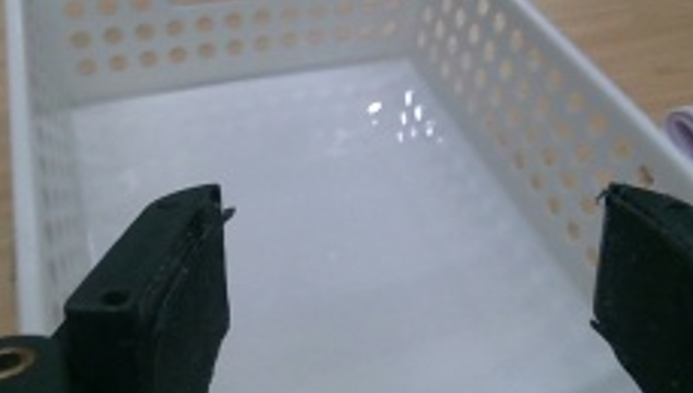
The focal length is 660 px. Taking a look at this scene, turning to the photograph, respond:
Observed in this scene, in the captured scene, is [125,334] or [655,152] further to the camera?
[655,152]

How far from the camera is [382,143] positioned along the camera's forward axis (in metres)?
0.337

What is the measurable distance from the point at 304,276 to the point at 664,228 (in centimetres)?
20.1

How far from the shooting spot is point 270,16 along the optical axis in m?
0.343

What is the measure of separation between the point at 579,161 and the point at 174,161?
0.183m

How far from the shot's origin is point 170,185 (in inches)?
11.91

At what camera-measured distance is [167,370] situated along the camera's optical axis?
2.88 inches

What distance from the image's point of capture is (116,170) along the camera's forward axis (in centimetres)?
30.6

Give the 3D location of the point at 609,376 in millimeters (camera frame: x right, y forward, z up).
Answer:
(102, 255, -70)

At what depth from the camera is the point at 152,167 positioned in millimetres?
309

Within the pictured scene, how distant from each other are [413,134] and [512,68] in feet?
0.220

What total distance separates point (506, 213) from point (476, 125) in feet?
0.164

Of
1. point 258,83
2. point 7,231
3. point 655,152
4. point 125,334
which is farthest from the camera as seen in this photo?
point 258,83

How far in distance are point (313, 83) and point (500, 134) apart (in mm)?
111

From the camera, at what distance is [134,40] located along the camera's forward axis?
1.062 ft

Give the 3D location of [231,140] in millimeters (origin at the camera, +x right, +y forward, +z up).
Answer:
(-57, 328, 28)

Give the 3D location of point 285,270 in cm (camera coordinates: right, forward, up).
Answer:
(-2.5, 27.6, -3.1)

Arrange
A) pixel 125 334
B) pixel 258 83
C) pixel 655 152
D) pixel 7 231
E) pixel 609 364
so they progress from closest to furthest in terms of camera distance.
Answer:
pixel 125 334
pixel 655 152
pixel 609 364
pixel 7 231
pixel 258 83

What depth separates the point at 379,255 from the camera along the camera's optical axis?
28.7 cm

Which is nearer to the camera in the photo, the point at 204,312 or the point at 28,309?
the point at 204,312

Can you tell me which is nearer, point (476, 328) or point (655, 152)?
point (655, 152)

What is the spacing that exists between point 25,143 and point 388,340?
14.8 cm

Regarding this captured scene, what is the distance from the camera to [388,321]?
0.866 feet
